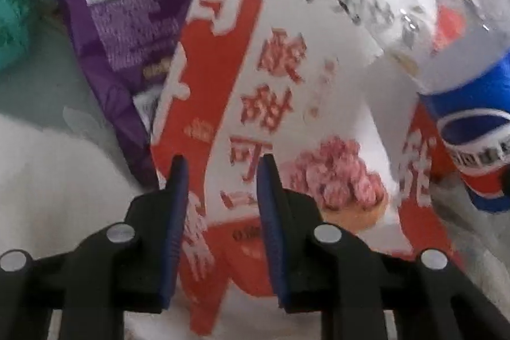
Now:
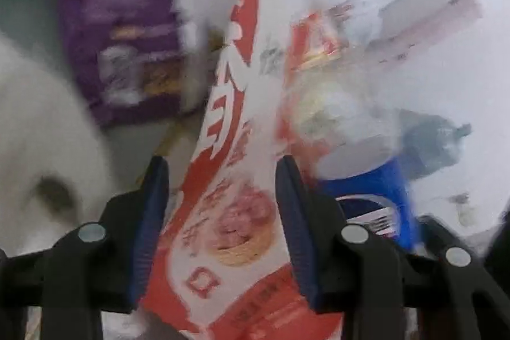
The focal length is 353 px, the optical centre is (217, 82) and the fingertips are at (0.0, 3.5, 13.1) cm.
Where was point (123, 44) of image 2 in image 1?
[161, 79]
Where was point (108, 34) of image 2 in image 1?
[141, 75]
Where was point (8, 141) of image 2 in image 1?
[46, 218]
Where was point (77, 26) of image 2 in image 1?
[106, 79]
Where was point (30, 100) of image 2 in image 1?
[57, 173]
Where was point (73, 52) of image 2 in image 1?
[108, 107]
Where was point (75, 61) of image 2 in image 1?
[112, 116]
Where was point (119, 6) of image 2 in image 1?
[145, 40]
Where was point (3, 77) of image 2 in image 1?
[26, 159]
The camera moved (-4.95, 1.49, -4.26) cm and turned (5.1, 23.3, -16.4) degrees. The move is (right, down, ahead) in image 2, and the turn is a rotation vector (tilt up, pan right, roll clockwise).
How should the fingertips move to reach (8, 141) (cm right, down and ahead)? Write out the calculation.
Match in image 1: (46, 218)
Lens distortion: too large to triangulate
Estimated depth ≈ 12.6 cm
Right of the camera ≈ -8.6 cm
Down from the camera ≈ 2.4 cm
Offset = (right, down, depth) - fingertips = (-8.6, 2.4, 12.6) - (0.0, 3.5, 13.1) = (-8.6, -1.1, -0.5) cm
Between the fingers? no
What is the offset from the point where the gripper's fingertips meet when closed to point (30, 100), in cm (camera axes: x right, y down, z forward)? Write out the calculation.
Match in image 1: (57, 173)
Lens distortion: significant, but it mostly cancels in the depth
Corrected for the turn = (57, 173) rotated by (-5.1, -23.3, 16.4) degrees = (-215, 153)
Shift in x = -215 - 30 = -245 px
Pixels from centre = -215 - 217 = -432 px
Depth = (focal length · move right - pixels from centre · move ahead) / shift = (353 · (-4.95) - (-432) · (-4.26)) / (-245) = (-1747.35 - 1840.32) / (-245) = -3587.67 / (-245) = 14.6 cm
Right of the camera ≈ -8.6 cm
Down from the camera ≈ 0.8 cm
Offset = (right, down, depth) - fingertips = (-8.6, 0.8, 14.6) - (0.0, 3.5, 13.1) = (-8.6, -2.7, 1.5) cm
Between the fingers? no
